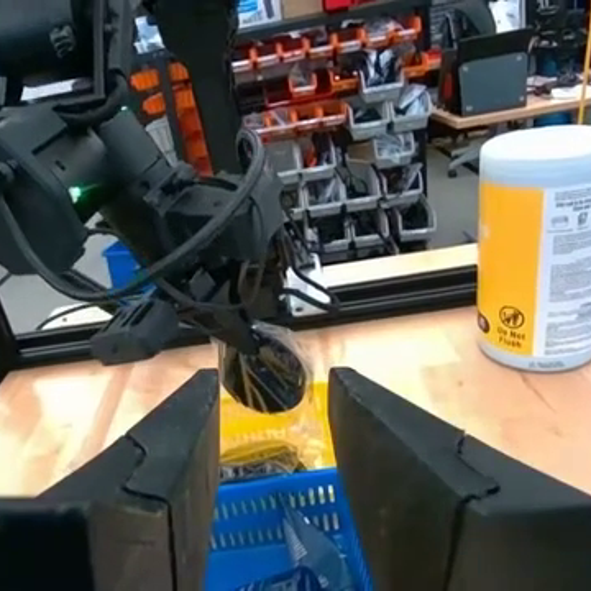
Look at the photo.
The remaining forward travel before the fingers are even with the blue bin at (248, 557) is 20 centimeters.
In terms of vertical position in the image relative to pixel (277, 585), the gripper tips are further up.
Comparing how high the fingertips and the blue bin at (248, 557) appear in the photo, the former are higher.
